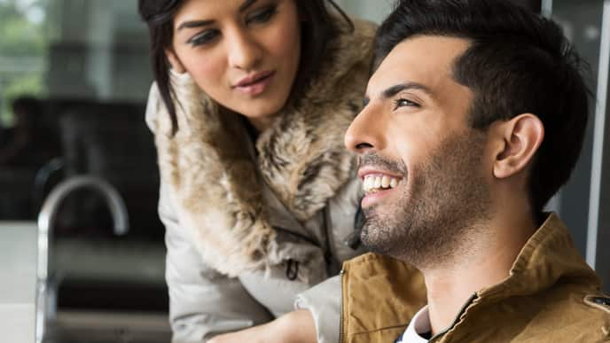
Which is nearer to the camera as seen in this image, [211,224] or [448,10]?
[448,10]

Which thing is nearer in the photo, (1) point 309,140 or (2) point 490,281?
(2) point 490,281

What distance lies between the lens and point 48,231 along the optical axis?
2.47 m

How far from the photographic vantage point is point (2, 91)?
3.53m

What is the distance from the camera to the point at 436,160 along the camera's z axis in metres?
1.23

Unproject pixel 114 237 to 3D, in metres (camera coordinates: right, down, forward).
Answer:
(-0.72, 0.25, 3.62)

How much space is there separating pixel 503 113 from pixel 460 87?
66mm

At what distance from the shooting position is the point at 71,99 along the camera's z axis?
139 inches

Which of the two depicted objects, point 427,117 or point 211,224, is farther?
point 211,224

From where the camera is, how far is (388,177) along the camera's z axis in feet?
4.09

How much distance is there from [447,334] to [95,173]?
8.44 ft

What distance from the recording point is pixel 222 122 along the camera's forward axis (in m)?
1.64

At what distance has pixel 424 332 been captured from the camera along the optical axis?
4.26ft

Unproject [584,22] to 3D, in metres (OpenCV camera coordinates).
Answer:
(0.53, -0.28, 1.82)

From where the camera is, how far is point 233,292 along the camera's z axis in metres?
1.71

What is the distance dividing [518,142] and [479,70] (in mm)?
108

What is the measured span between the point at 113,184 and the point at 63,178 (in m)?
0.19

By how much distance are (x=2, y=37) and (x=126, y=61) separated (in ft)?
1.52

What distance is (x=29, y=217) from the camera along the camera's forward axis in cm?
365

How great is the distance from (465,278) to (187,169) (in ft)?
2.04

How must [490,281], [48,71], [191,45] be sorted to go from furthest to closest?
[48,71] → [191,45] → [490,281]

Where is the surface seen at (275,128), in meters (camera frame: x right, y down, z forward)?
(-0.05, -0.07, 1.61)

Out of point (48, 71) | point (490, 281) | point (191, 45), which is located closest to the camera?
point (490, 281)
